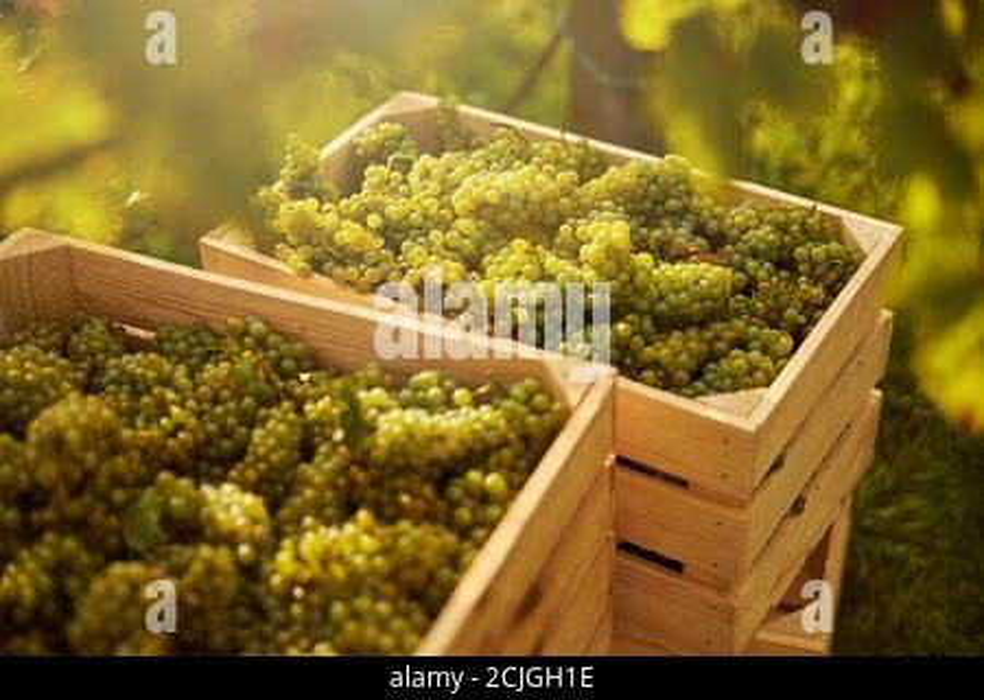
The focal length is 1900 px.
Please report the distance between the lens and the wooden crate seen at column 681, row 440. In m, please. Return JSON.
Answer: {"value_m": 1.38}
